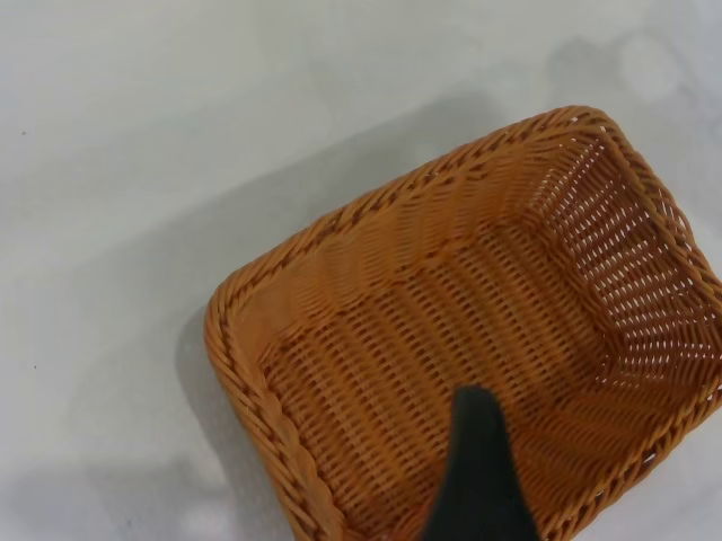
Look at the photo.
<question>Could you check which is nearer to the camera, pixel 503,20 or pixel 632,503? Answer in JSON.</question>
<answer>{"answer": "pixel 632,503"}</answer>
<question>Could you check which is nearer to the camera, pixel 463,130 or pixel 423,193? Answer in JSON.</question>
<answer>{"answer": "pixel 423,193"}</answer>
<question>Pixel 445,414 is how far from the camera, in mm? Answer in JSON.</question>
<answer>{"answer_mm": 433}</answer>
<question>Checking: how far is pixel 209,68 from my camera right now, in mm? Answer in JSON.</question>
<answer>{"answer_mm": 473}</answer>
